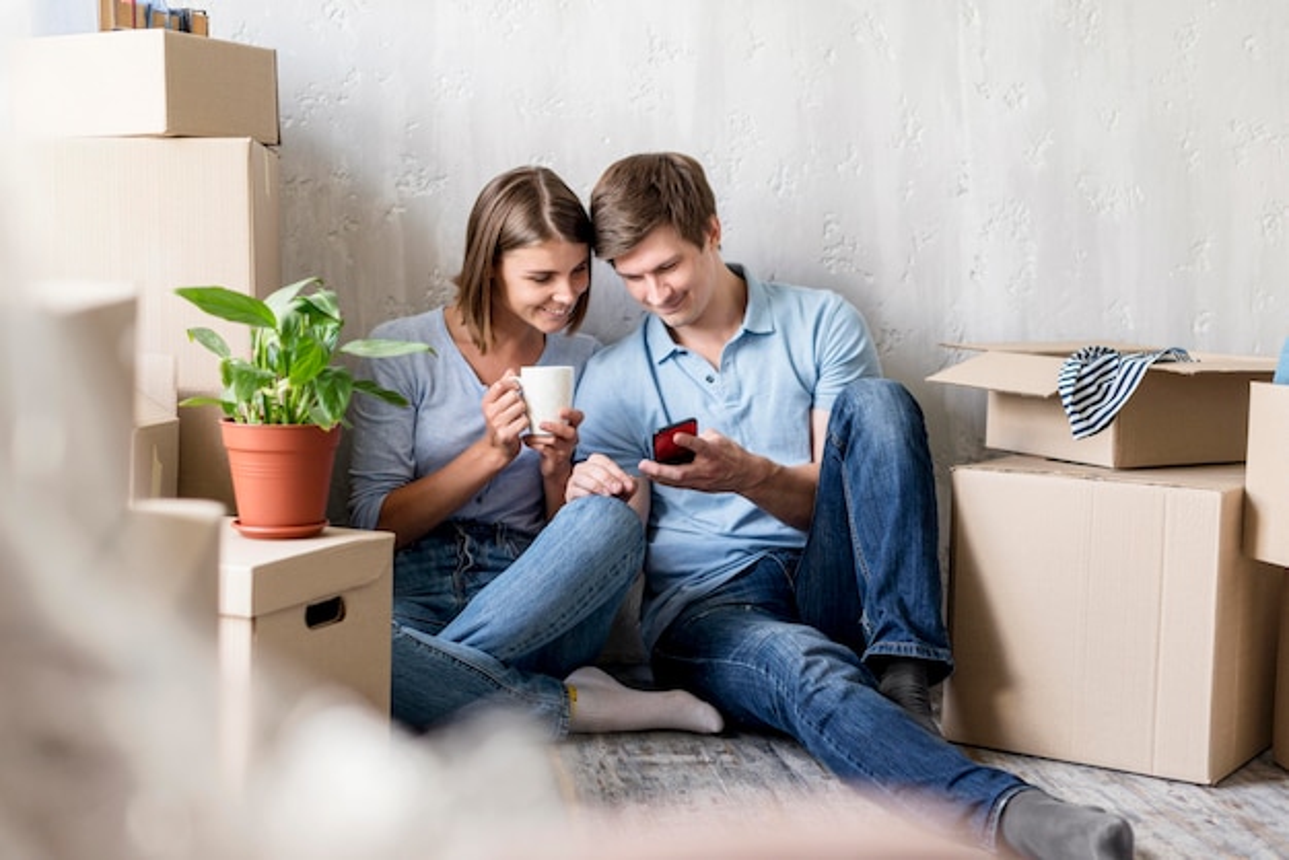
The estimated distance from the woman located at (503, 488) to the terracotta pot located at (281, 476) is 75 cm.
In the depth comparison of the woman located at (503, 488) and the terracotta pot located at (281, 476), the closer one is the terracotta pot.
The range from the camera to the open cardboard box located at (1143, 420) is 339 cm.
Depth-wise, of the spot at (116, 515) and the spot at (676, 25), the nearer is the spot at (116, 515).
distance from the spot at (676, 25) to the open cardboard box located at (1143, 420) is roughly 112 cm
